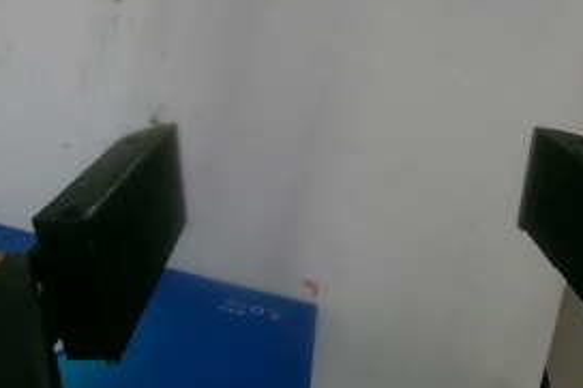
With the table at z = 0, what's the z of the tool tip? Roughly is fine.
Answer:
I'd estimate 6 in.
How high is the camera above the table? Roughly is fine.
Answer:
The camera is at 11 in.
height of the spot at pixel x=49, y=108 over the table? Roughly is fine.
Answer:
Its height is 0 in.
